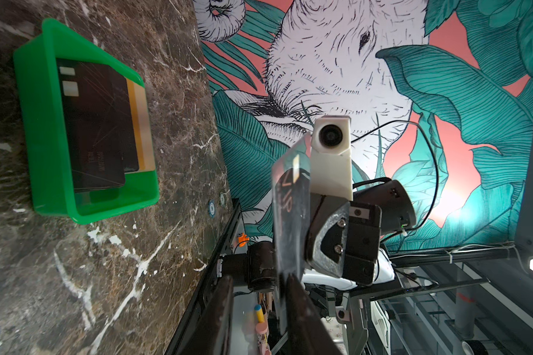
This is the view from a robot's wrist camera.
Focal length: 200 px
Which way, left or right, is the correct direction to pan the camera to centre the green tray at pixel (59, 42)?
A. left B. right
A.
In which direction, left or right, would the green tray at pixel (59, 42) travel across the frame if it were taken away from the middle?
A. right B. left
B.
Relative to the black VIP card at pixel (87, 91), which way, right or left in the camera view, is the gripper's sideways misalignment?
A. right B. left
A.
